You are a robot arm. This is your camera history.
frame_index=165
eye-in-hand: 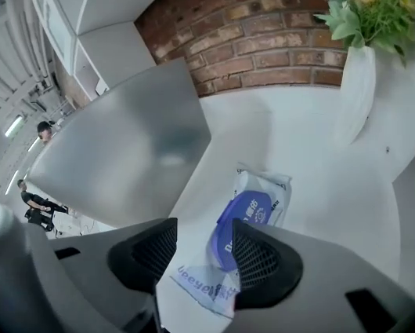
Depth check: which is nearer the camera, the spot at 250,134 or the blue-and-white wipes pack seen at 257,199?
The blue-and-white wipes pack seen at 257,199.
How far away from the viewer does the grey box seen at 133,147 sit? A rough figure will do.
15 cm.
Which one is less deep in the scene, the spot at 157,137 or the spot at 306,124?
The spot at 157,137.
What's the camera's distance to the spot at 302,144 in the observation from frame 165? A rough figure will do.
23 cm.
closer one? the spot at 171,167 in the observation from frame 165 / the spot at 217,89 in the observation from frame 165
The spot at 171,167 in the observation from frame 165.
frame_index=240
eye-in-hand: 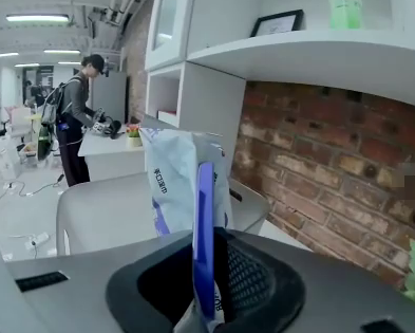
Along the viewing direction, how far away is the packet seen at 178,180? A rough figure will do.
13 cm.
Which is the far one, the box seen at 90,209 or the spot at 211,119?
The spot at 211,119.
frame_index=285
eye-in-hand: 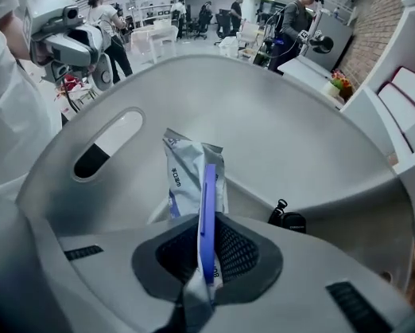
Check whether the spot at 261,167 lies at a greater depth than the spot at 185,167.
Yes.
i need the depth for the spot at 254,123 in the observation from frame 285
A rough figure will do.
13 cm.
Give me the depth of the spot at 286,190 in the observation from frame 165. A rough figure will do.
19 cm.
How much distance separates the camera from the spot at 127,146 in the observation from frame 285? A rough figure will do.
11 cm.
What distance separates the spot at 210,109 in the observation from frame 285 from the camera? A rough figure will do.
15 cm.
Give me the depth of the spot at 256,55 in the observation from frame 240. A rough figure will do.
22 cm.
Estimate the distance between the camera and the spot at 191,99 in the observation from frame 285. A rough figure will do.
13 cm.
